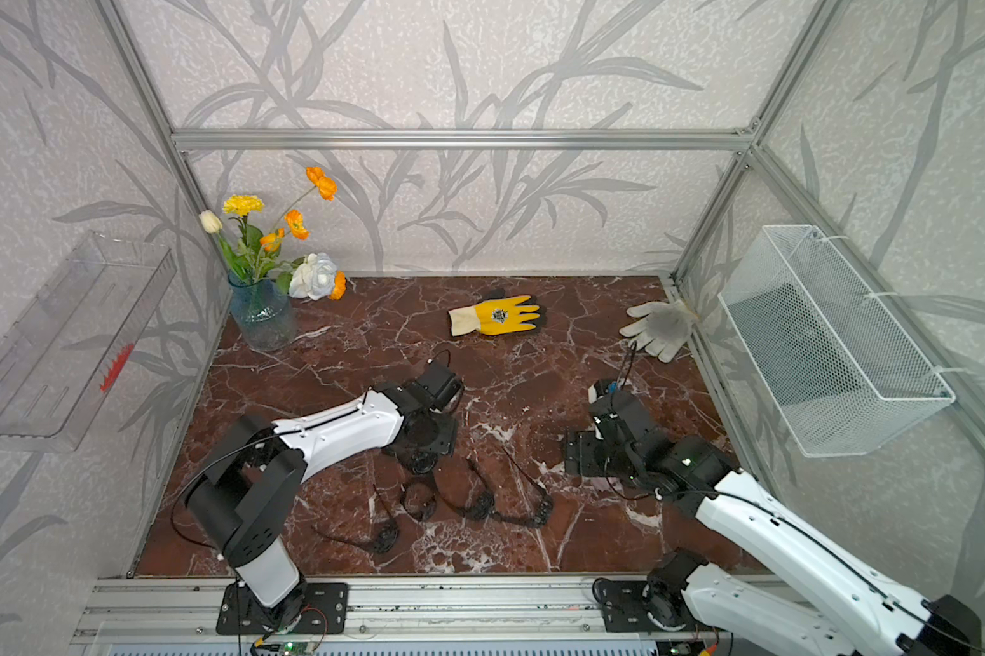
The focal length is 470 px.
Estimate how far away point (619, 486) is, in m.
0.885
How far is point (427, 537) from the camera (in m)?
0.825
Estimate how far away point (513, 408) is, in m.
0.990
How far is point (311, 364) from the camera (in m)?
1.057
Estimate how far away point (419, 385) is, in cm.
71.6
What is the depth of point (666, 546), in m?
0.814
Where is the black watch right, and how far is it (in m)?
(541, 518), 0.803 m
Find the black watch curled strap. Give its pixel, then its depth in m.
(421, 498), 0.868 m
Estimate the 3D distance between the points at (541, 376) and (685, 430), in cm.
30.4
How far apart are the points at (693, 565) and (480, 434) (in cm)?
41.4
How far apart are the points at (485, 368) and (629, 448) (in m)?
0.487
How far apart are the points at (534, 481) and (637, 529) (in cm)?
19.1
